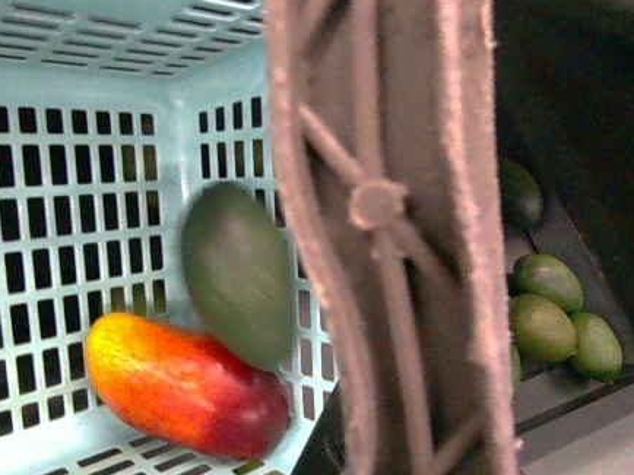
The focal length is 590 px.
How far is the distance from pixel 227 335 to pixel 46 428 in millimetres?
116

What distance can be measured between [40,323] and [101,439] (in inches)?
2.84

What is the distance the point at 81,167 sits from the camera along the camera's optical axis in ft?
1.04

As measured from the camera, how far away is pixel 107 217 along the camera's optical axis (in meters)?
0.33

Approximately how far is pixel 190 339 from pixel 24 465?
0.351 feet

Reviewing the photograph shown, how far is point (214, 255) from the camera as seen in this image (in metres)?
0.28

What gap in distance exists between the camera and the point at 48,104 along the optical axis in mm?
298

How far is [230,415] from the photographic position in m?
0.29

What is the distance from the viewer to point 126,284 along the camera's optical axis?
32.9 centimetres

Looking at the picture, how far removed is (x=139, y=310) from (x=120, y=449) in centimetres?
7.6

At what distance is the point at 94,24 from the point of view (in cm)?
23.7

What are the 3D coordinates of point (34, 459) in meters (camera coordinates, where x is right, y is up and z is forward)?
(-0.148, -0.116, 0.302)

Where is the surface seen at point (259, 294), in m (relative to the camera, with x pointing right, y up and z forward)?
(-0.028, -0.027, 0.280)

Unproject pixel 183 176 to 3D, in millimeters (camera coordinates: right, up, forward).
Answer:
(-78, 36, 341)

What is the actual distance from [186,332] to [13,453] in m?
0.11

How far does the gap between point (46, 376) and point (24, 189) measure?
99mm

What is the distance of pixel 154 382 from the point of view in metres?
0.29

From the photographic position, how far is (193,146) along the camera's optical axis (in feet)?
1.10
